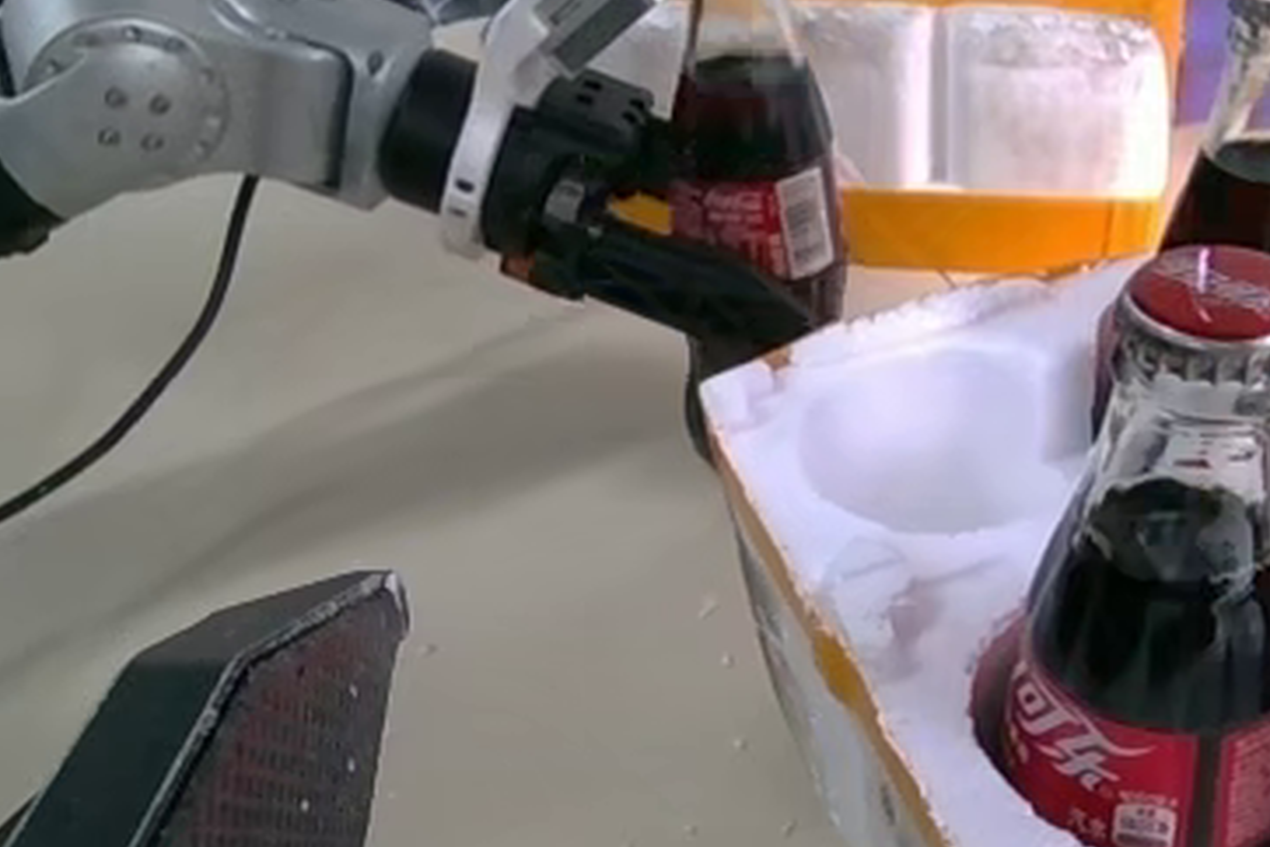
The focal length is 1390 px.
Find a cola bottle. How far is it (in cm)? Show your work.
Pixel: (739, 117)
Edge pixels: (673, 120), (822, 101)
Apparent span = sqrt((822 - 673)**2 + (120 - 101)**2) = 150 px
Actual span ~ 4.3 cm
Depth = focal length * actual span / apparent span = 1390 * 4.3 / 150 = 39.8 cm
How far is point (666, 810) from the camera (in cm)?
36.4
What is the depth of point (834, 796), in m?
0.335
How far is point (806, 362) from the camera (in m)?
0.329
